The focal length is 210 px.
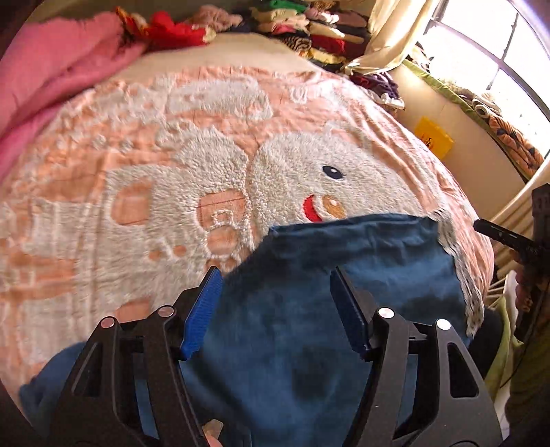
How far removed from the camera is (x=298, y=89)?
0.415 meters

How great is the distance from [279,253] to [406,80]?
1.893m

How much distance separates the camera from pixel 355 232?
191mm

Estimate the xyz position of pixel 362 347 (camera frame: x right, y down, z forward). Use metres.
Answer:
(0.032, 0.046, 0.061)

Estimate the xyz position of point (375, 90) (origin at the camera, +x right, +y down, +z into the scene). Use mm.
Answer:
(714, -908, 1161)

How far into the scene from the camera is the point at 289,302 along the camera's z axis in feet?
0.490

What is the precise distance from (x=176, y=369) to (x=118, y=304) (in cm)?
12.2

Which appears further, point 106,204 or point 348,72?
point 348,72

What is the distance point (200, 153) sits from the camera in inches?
8.99

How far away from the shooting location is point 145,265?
0.147 meters

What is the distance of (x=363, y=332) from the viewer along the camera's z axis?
65 millimetres

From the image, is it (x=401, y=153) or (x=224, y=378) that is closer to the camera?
(x=224, y=378)

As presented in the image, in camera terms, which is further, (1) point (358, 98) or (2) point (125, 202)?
(1) point (358, 98)

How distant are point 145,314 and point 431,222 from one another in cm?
33.3

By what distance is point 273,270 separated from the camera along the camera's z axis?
0.162 metres

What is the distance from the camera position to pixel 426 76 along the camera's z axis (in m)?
1.040

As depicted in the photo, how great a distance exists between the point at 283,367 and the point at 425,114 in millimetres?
1828

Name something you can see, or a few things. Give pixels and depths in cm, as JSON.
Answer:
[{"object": "bed", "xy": [172, 172], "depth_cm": 20.4}]
